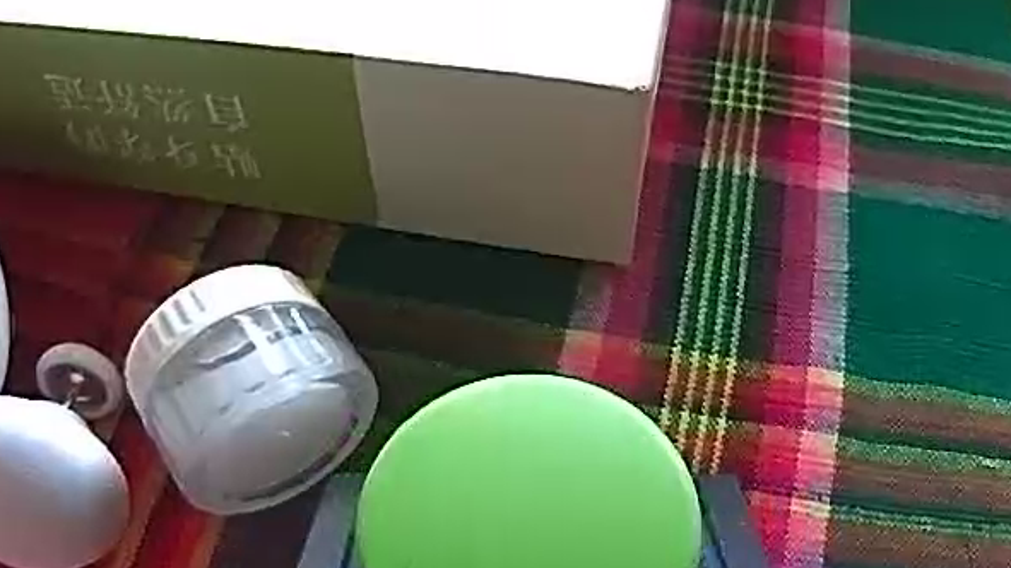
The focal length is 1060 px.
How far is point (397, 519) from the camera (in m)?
0.098
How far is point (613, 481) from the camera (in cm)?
10.0
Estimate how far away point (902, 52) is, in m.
0.184
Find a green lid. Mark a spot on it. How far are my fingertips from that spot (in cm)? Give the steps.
Where the fingertips would meet: at (529, 532), depth ≈ 12.9 cm
Green lid: at (524, 512), depth ≈ 9.8 cm
Ahead = object depth - fingertip depth = 9.8 - 12.9 = -3.1 cm
Right of the fingertips ≈ -0.1 cm
Down from the fingertips ≈ -1.1 cm
Total distance = √(ahead² + right² + down²) = √((-3.1)² + (-0.1)² + (-1.1)²) = 3.3 cm
